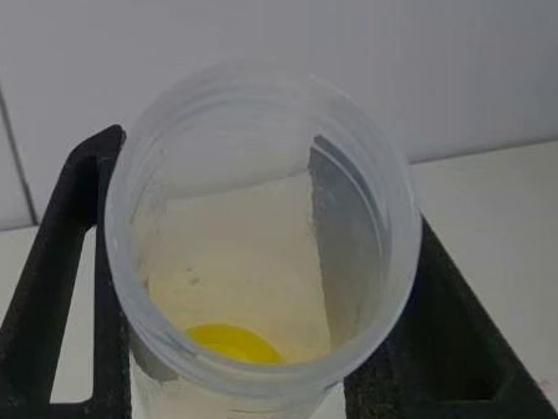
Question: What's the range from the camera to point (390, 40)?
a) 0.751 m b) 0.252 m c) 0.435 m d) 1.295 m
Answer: c

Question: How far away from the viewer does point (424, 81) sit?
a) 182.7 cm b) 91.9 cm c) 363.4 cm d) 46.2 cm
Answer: d

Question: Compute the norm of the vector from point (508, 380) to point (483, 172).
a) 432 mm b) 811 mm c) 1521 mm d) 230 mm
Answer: a

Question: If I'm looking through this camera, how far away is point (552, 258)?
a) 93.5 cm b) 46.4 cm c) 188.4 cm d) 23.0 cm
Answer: b

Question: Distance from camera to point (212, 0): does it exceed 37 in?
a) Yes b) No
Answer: b

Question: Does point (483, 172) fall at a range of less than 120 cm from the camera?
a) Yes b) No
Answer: a

